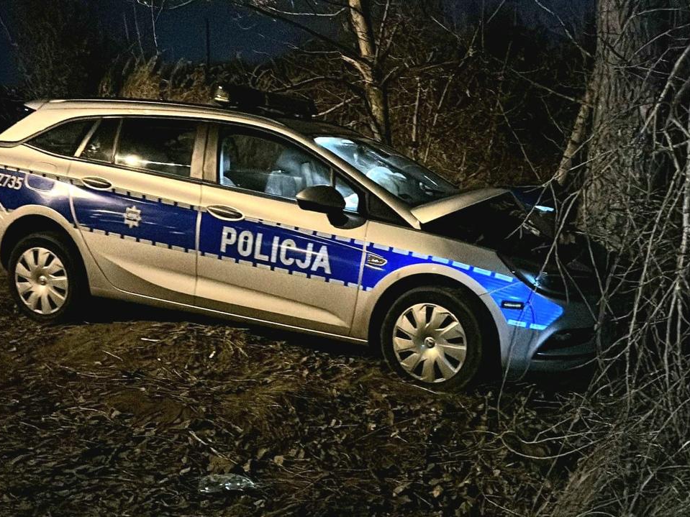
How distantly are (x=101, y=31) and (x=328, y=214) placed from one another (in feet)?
43.9

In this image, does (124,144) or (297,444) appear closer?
(297,444)

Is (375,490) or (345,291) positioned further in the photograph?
(345,291)

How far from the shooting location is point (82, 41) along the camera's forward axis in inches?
697

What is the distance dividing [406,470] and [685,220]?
6.19 ft

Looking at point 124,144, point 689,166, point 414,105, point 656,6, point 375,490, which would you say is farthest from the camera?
point 414,105

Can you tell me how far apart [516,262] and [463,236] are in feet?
1.20

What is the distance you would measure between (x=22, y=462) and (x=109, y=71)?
13.2 meters

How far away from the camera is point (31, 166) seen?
6450mm

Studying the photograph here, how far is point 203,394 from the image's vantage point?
17.3 ft

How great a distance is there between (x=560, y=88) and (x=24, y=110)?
634 cm

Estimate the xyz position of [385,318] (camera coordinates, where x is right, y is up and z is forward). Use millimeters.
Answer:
(245, -367, 5573)

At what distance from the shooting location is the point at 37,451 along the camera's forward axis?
4441mm

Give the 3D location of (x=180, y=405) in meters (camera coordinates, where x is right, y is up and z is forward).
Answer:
(-0.91, -0.81, 5.08)

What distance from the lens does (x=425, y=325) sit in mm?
5457

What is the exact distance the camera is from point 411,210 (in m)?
5.68

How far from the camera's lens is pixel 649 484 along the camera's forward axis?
159 inches

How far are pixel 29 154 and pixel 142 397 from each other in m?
2.29

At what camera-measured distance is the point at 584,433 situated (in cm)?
419

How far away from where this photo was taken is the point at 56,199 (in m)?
6.33

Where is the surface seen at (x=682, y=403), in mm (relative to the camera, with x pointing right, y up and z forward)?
(1348, -578, 3656)

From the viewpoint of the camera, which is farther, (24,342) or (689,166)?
(24,342)

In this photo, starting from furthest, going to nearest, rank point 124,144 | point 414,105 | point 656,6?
1. point 414,105
2. point 124,144
3. point 656,6
